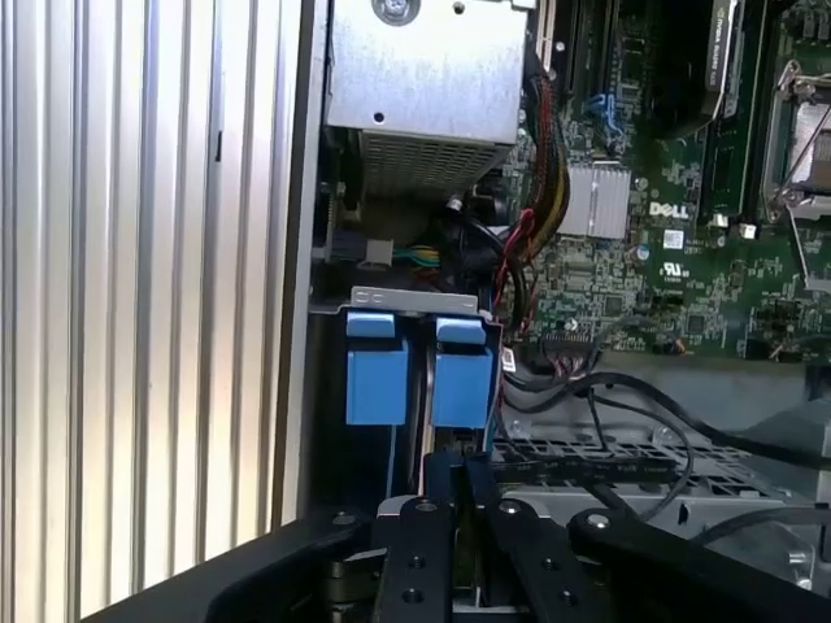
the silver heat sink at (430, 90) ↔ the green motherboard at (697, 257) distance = 247 mm
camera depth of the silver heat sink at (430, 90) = 163 mm
